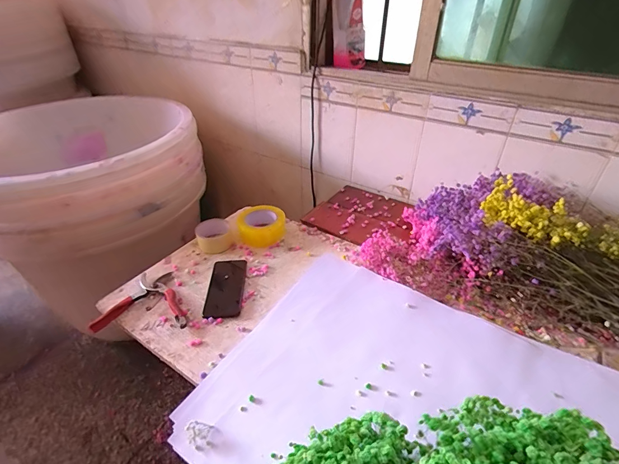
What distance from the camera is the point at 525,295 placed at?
654 millimetres

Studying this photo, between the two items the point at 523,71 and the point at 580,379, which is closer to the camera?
the point at 580,379

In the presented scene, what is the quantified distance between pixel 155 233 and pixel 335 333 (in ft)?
2.275

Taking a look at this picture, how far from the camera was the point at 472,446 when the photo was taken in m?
0.371

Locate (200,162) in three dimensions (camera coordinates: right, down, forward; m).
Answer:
(-0.375, -0.240, 1.179)

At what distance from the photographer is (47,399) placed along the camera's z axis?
3.944ft

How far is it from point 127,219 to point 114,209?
0.146 feet

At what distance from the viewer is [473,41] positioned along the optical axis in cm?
98.3

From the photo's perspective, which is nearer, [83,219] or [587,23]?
[587,23]

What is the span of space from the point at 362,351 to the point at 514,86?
0.664m

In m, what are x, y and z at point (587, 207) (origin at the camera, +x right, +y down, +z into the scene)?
(0.639, -0.057, 0.785)

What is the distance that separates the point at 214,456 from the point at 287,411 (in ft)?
0.381

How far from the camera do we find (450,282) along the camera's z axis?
71.3 cm

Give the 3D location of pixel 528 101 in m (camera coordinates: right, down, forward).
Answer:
(0.487, -0.291, 0.761)

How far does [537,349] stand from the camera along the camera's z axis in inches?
23.61

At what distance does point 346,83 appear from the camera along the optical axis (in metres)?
0.991

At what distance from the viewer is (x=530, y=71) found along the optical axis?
0.739m

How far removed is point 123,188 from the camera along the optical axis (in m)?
0.914

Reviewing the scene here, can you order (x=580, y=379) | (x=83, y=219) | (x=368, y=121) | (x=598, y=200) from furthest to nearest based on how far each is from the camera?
(x=368, y=121)
(x=83, y=219)
(x=598, y=200)
(x=580, y=379)

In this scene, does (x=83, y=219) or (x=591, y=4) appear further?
(x=83, y=219)

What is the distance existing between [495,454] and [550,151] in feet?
2.260

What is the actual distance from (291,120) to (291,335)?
0.789m

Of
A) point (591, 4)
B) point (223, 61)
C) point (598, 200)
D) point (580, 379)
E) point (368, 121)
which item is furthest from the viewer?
point (223, 61)
